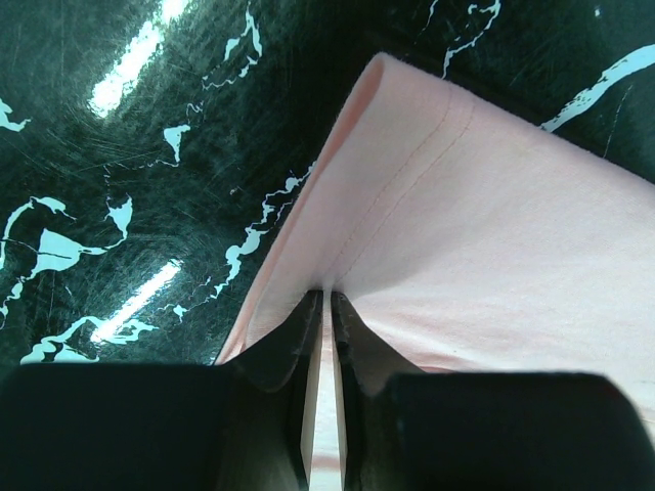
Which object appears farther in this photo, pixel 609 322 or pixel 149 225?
pixel 609 322

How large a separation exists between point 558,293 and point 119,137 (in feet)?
0.525

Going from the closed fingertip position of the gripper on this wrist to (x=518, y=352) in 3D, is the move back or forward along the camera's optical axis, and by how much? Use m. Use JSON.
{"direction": "forward", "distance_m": 0.026}

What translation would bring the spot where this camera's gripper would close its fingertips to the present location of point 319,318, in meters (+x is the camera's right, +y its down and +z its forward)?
(-0.001, 0.004, -0.017)

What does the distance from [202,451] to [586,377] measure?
1.44 inches

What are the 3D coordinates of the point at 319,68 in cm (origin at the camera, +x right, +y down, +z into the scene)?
(-0.2, -4.6, 10.1)

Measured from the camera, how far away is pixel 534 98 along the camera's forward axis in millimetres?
109

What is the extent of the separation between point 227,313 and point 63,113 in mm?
86

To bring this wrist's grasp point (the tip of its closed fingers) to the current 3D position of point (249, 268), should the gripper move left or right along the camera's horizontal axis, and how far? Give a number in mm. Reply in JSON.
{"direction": "left", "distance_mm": 27}

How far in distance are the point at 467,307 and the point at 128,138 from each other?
0.425 feet

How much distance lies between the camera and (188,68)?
0.100 m

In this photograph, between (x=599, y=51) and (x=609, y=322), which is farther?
(x=609, y=322)

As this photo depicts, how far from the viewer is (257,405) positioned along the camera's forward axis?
56 mm

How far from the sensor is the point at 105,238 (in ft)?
0.431

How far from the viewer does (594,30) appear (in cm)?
9.9

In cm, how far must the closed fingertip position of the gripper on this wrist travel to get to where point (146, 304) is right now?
6.8

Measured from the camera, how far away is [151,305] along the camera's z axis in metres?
0.152

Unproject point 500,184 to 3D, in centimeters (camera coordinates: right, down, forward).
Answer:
(5.2, -2.0, 12.0)

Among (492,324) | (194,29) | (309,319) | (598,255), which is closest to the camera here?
(194,29)

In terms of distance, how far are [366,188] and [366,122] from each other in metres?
0.021

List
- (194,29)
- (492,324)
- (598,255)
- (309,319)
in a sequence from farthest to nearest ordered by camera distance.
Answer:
1. (492,324)
2. (598,255)
3. (309,319)
4. (194,29)

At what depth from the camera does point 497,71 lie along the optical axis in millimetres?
104

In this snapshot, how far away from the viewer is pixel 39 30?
0.093 m

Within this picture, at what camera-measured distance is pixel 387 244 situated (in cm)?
13.4

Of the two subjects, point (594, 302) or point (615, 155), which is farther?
point (594, 302)

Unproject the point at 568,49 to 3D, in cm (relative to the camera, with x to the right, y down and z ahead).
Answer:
(6.2, -5.2, 10.2)
